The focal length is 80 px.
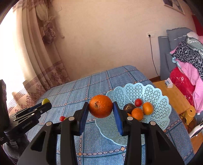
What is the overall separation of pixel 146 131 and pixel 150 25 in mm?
1519

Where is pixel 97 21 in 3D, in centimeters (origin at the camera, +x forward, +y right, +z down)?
(87.8, -4.7, -90.5)

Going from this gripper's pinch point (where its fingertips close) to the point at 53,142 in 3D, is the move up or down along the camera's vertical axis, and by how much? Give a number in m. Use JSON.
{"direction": "down", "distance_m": 0.020}

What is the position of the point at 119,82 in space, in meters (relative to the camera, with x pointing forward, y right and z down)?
(0.391, 0.095, -0.007)

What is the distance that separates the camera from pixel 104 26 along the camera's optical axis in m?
0.92

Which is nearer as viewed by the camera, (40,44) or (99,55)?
(40,44)

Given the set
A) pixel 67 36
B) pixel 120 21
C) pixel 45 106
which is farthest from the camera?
pixel 67 36

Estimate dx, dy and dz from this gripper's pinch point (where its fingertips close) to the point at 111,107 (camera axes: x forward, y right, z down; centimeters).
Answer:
(-1.6, 1.5, -0.1)

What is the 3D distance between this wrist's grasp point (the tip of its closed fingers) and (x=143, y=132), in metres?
0.08

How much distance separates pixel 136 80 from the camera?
0.36 m

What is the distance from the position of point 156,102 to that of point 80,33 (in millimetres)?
1212

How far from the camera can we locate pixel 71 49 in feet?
3.54

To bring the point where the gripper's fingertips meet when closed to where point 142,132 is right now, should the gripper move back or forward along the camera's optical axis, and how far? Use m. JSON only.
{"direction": "back", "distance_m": 0.068}

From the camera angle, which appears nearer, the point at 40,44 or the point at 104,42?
the point at 40,44

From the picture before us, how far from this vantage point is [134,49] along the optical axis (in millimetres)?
1086

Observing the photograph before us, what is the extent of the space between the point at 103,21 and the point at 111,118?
1212 mm

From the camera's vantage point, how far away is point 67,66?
1.21 m

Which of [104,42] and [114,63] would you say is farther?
[114,63]

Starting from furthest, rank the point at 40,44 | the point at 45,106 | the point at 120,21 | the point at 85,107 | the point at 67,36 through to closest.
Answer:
the point at 67,36 > the point at 120,21 > the point at 40,44 > the point at 45,106 > the point at 85,107

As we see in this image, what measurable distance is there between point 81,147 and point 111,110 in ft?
0.62

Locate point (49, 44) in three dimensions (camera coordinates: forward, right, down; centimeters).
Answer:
(85.8, -74.8, -57.5)

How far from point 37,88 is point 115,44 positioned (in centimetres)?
116.2

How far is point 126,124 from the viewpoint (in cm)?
7.3

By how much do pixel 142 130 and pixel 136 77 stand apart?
0.36 metres

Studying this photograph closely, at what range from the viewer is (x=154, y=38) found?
937 millimetres

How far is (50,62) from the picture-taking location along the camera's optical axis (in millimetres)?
788

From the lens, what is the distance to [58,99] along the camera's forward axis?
0.44 m
